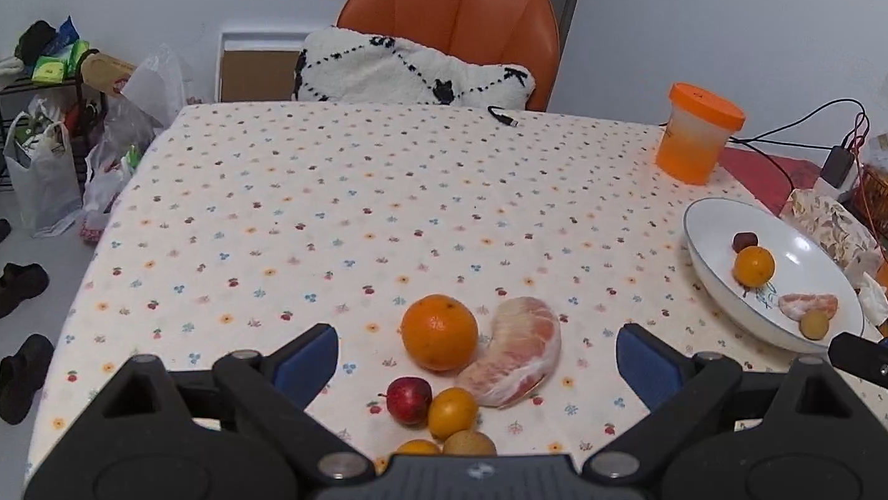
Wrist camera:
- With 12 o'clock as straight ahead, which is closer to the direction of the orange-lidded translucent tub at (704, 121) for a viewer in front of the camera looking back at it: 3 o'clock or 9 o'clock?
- 9 o'clock
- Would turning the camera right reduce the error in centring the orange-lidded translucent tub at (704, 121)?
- yes
